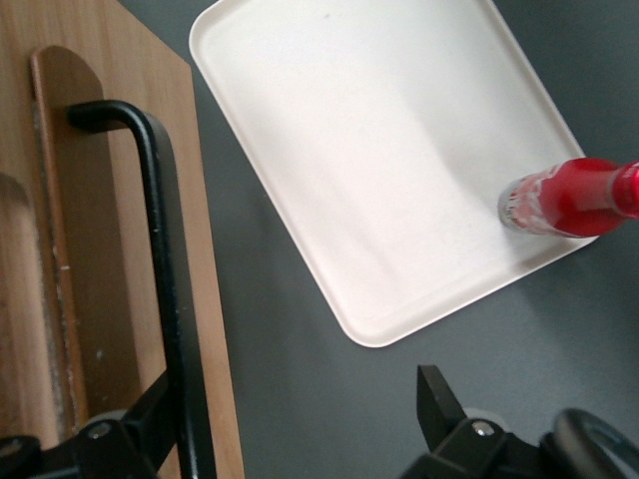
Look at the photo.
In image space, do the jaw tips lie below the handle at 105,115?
Yes.

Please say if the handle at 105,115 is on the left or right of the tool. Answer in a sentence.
To reach the handle at 105,115, the hand has to go left.

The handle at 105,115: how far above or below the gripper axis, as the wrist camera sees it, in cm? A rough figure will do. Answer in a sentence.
Seen from the wrist camera, the handle at 105,115 sits off the gripper axis vertically, at 10 cm up.

